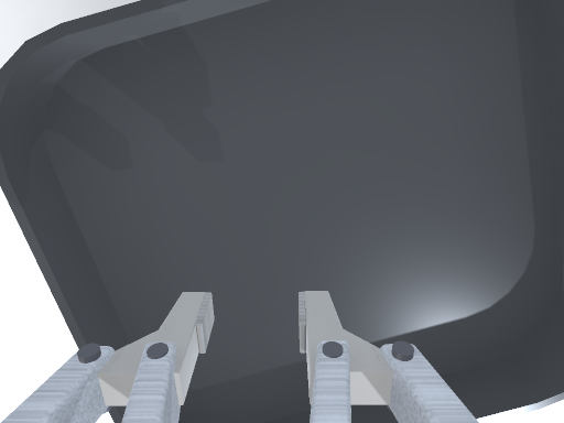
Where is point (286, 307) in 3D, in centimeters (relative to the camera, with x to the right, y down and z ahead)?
(0.2, 4.0, 16.0)

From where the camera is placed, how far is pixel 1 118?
0.112m

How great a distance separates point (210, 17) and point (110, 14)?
0.115ft

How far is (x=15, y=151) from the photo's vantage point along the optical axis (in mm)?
120

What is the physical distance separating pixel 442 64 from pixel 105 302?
0.501 ft

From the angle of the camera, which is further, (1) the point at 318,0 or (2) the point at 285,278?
(2) the point at 285,278

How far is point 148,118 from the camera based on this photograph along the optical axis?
13.7cm

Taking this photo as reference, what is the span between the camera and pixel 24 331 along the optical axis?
0.160 meters

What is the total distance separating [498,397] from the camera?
15.5 cm

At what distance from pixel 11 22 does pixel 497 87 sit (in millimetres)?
169

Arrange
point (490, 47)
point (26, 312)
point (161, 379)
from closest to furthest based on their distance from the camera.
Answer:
point (161, 379)
point (490, 47)
point (26, 312)

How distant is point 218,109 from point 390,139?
64 millimetres

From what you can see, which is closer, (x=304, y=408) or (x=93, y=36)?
(x=93, y=36)

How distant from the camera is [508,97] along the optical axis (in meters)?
0.142

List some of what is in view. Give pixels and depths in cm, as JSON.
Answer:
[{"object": "tray", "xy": [302, 187], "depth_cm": 14.7}]

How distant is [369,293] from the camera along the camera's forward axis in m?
0.160

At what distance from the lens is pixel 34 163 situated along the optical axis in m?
0.129

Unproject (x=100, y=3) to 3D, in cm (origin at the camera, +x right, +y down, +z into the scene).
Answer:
(-6.0, -6.9, 13.0)
